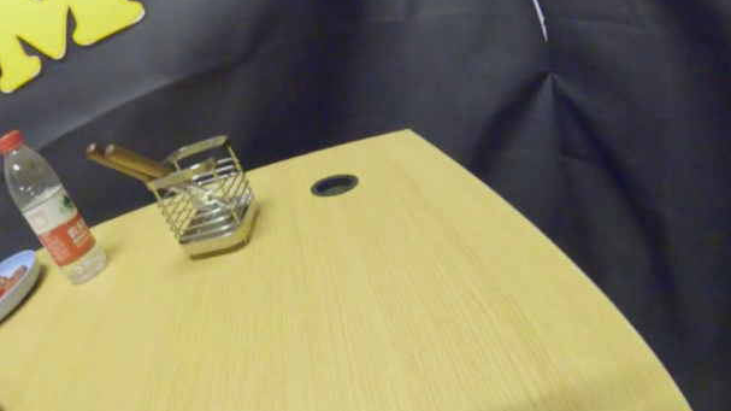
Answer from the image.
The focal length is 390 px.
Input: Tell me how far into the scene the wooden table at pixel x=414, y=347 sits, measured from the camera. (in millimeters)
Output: roughly 201 millimeters
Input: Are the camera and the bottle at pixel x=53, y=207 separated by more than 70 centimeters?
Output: no
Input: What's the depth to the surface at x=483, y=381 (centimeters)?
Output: roughly 16.9 centimeters
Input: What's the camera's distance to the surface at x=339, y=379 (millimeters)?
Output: roughly 188 millimeters
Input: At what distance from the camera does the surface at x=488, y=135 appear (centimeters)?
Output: roughly 75.8 centimeters
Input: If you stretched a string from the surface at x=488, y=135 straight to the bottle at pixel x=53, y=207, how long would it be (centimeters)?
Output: roughly 74.9 centimeters
